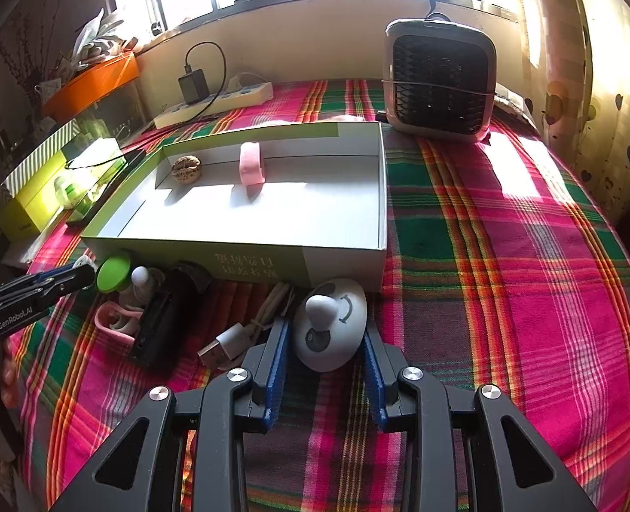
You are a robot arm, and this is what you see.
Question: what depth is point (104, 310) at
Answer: 13.5 cm

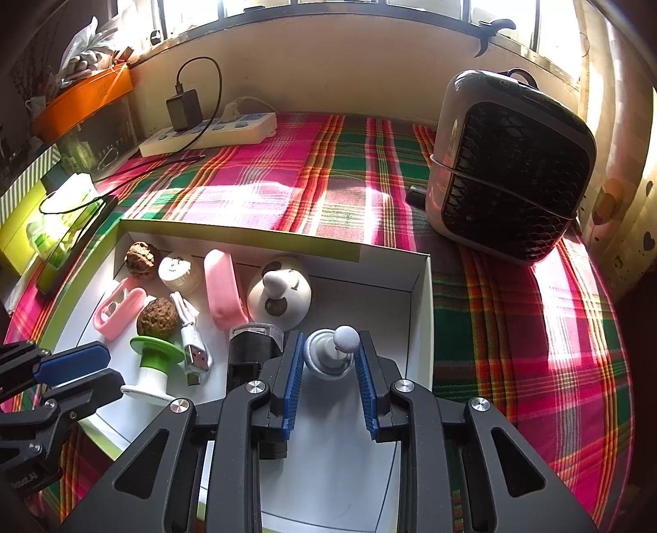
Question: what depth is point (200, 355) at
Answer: 11.7 cm

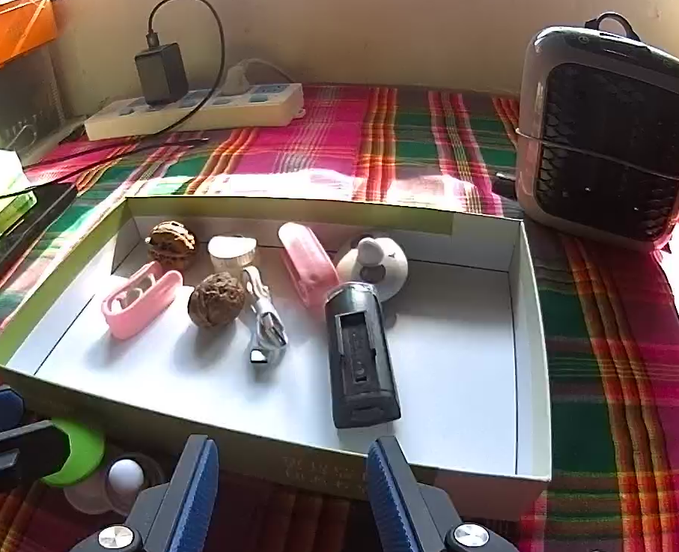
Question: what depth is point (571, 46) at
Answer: 21.4 cm

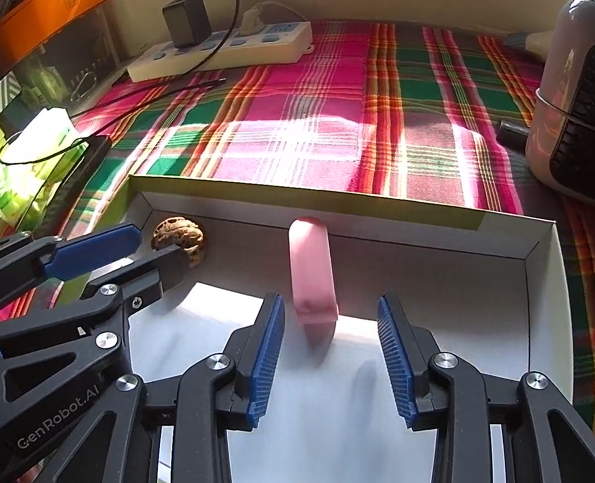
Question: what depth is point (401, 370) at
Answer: 7.9 cm

